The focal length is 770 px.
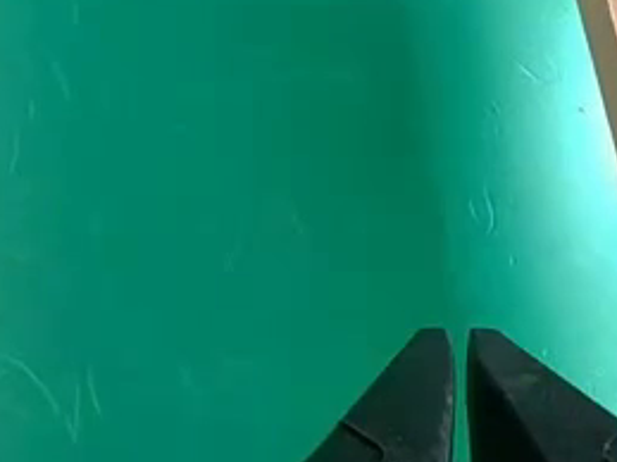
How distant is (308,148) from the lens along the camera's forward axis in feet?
1.092

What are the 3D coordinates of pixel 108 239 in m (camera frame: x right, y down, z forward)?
(-0.071, 0.003, 0.289)

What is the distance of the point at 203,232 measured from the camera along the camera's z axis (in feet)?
0.993

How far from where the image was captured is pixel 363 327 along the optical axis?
0.312 meters

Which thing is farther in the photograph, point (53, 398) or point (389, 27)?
point (389, 27)

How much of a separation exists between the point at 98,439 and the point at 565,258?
224mm

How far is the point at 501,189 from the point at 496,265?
4.0 cm

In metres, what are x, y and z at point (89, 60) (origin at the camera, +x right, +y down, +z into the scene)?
(-0.083, -0.066, 0.311)

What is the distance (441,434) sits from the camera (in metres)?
0.073

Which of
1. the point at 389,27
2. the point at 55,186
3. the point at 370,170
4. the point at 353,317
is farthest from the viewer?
the point at 389,27

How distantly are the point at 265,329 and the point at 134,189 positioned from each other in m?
0.072

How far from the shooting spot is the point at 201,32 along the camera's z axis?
334 mm

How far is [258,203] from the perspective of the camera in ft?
1.034

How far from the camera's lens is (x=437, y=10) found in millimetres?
390

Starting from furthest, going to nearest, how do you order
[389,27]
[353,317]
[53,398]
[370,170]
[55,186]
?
[389,27]
[370,170]
[353,317]
[55,186]
[53,398]

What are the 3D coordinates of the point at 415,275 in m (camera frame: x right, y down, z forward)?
(0.047, 0.019, 0.330)

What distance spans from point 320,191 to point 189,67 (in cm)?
7.3

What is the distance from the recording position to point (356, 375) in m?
0.304

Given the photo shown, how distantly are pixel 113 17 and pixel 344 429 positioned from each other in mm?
280

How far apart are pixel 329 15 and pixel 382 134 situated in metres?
0.063

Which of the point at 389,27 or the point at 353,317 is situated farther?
the point at 389,27

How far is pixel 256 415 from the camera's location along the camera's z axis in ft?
0.934
